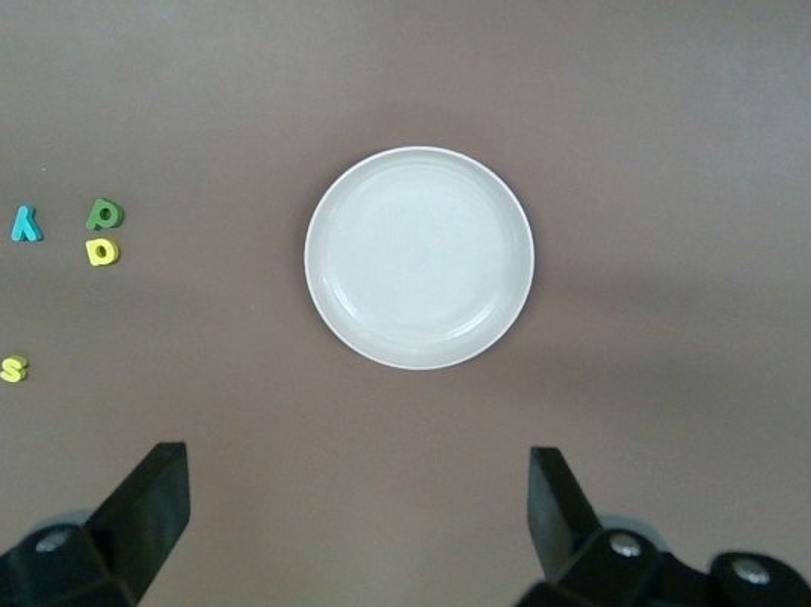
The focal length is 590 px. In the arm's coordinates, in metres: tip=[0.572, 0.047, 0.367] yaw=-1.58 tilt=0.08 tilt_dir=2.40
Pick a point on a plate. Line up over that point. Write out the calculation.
Plate: pixel (420, 237)
Spot straight below the gripper: (408, 241)
Gap right in the image ~ 0.011 m
Gap up in the image ~ 0.003 m
Image right, in the arm's axes = (cos(yaw), sin(yaw)) = (cos(-1.58), sin(-1.58)) = (-0.009, -1.000)
Image up, in the arm's axes = (-sin(yaw), cos(yaw)) = (1.000, -0.009)
Move = gap right * image right + gap up * image up = 0.011 * (-0.009, -1.000) + 0.003 * (1.000, -0.009) = (0.003, -0.011) m
Goal = tip + move = (0.572, 0.047) + (0.003, -0.011) = (0.575, 0.036) m
Distance to move = sqrt(0.003**2 + (-0.011)**2) = 0.011 m
Lined up before the move (within 0.02 m)? 0.011 < 0.02, so yes
